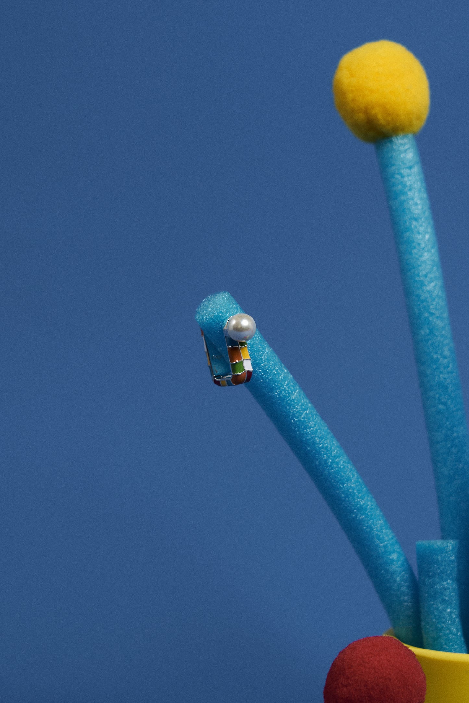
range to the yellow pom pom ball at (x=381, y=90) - 439 mm
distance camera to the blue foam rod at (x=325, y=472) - 448 mm
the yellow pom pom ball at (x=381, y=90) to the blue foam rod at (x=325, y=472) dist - 117 mm
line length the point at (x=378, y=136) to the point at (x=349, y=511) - 116 mm
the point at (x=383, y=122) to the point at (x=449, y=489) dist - 115 mm
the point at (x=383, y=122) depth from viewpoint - 442 mm
